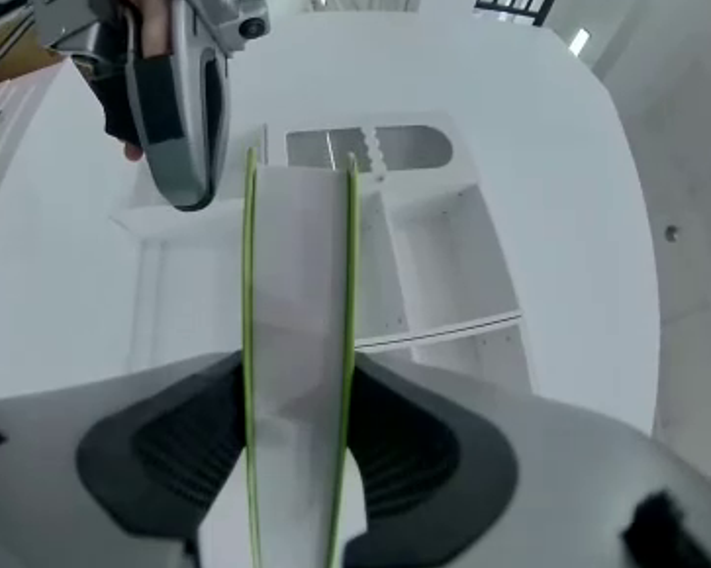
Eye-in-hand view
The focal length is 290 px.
The difference in camera distance, the spot at (85, 173) minus the spot at (337, 249), is 43.8 centimetres.
In the real scene, the spot at (230, 396) and the spot at (347, 371) are separated by 4.1 centimetres, point to point.
From the viewpoint of this photo, the spot at (347, 371) is 10.9 centimetres away.
The estimated depth of the spot at (339, 290) from the camera is 10.4 centimetres.
Measured from the camera, the spot at (230, 396) is 9.5 centimetres away.
The camera's distance to the spot at (382, 249) comes out to 86.4 centimetres.
Relative to the camera, the spot at (347, 44) sits at a depth of 132.1 centimetres.
